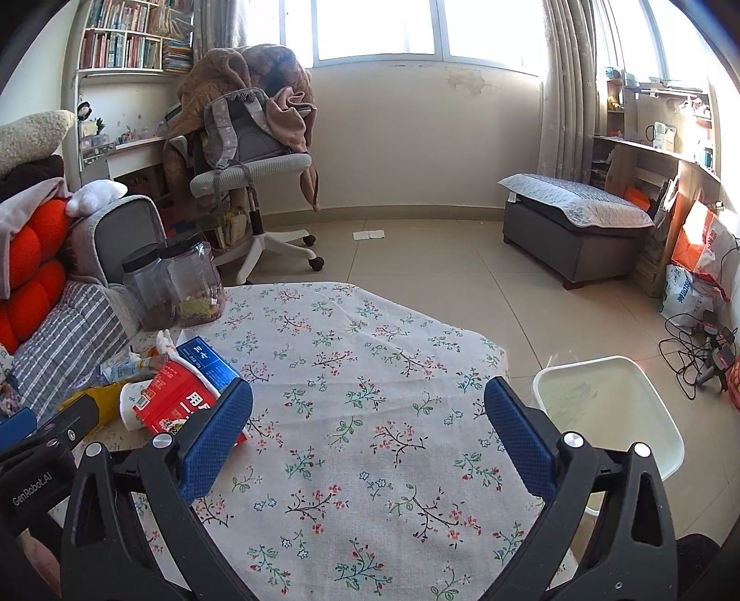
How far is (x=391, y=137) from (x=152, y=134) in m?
1.44

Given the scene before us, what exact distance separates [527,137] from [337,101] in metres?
1.22

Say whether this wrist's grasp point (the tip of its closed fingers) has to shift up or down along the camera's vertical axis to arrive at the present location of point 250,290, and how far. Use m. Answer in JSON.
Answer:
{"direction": "up", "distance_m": 0.061}

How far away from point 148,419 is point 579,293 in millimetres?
1308

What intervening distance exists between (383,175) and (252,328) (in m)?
1.51

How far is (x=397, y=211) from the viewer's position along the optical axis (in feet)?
5.80

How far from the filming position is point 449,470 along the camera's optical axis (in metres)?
0.23

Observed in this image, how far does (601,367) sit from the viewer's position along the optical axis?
32.1cm

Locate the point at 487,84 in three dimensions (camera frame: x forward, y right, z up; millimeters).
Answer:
(1257, 716, 1337)

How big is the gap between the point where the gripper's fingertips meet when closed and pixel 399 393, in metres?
0.20

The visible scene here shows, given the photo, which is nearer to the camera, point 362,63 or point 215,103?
point 215,103

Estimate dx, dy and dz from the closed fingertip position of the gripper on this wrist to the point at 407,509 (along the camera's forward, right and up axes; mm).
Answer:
(71, 31, -145)

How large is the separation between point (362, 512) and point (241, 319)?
0.38 meters

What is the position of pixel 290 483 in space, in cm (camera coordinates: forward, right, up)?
(23.2, -7.9, -17.8)

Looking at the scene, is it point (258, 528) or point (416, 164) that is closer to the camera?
point (258, 528)

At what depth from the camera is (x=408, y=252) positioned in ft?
4.34

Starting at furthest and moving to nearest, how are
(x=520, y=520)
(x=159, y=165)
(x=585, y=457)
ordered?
(x=159, y=165) → (x=520, y=520) → (x=585, y=457)

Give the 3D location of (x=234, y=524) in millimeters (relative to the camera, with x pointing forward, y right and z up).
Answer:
(184, -129, -211)

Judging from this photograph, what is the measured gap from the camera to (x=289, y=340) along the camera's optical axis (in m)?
0.42

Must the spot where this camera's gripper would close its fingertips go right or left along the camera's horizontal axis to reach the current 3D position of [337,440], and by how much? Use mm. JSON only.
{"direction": "left", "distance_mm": 35}

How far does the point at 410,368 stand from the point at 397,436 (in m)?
0.10

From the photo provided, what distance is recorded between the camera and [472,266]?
116.7 centimetres

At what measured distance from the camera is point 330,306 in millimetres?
492

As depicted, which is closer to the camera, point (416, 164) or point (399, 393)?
point (399, 393)

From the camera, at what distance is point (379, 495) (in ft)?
0.71

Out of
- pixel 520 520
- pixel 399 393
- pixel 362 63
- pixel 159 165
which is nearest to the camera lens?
pixel 520 520

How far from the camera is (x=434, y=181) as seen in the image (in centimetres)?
166.1
